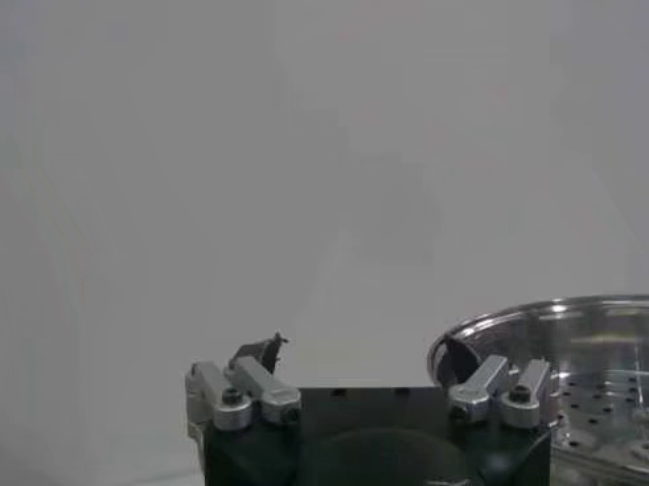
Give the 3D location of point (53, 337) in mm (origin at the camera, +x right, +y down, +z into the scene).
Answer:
(-375, 131, 611)

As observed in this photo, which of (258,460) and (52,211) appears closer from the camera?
(258,460)

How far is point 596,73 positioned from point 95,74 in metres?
0.676

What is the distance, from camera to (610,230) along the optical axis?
0.621 m

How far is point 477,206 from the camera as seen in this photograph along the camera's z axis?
2.007ft

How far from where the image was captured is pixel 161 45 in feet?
1.859

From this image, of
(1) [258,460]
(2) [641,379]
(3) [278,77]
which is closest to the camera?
(1) [258,460]

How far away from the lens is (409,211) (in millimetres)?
609

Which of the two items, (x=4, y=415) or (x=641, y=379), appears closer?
(x=641, y=379)

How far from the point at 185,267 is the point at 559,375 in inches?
18.49

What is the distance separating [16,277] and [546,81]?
77.4 cm

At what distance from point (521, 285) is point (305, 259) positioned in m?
0.319

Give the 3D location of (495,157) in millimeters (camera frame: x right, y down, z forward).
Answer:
(240, -120, 603)

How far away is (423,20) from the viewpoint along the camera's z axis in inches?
22.49

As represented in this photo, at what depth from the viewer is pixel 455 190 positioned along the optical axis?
608 mm

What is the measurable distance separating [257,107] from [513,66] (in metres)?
0.354

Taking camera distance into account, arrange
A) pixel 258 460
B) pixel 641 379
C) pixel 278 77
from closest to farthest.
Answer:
1. pixel 258 460
2. pixel 641 379
3. pixel 278 77

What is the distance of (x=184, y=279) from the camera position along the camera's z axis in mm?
609

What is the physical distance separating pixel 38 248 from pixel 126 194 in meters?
0.139

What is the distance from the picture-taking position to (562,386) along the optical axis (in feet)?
1.221

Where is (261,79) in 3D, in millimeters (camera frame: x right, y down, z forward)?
(-83, -215, 577)

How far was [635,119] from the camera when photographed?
600 millimetres

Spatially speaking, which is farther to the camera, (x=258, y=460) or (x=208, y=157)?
(x=208, y=157)
